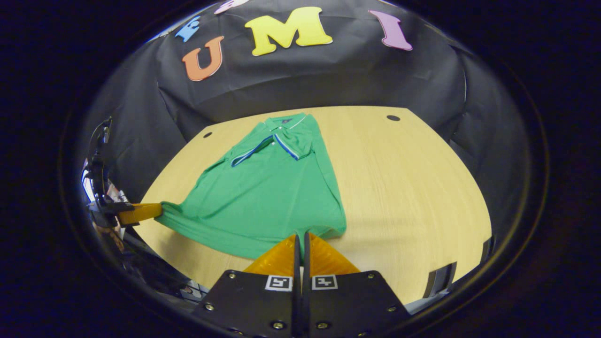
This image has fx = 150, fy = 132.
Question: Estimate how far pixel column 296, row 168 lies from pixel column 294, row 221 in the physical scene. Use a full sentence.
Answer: As the crow flies, pixel column 294, row 221 to pixel column 296, row 168 is 14.0 centimetres.

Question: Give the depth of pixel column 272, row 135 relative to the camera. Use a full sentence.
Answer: Pixel column 272, row 135 lies at roughly 41.7 centimetres from the camera.

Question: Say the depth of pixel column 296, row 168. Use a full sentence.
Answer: Measured from the camera, pixel column 296, row 168 is 33.5 centimetres away.

